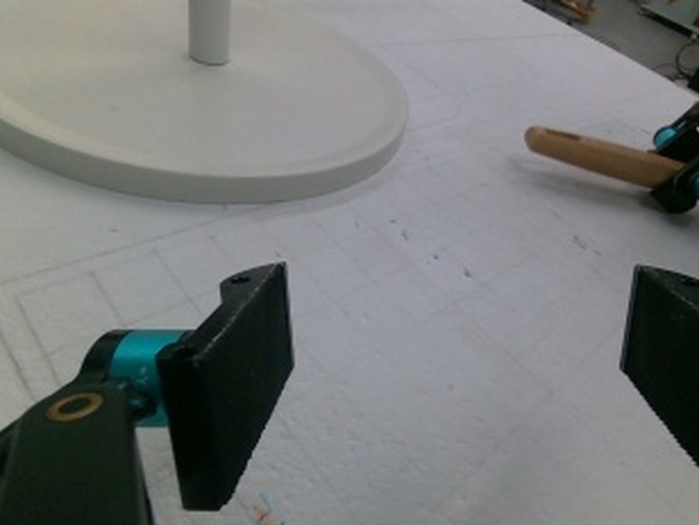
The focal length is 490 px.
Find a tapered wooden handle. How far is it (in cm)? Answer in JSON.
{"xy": [613, 160], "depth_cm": 29.0}
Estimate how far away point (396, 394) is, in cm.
15.4
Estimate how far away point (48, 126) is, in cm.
18.3
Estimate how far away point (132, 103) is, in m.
0.209
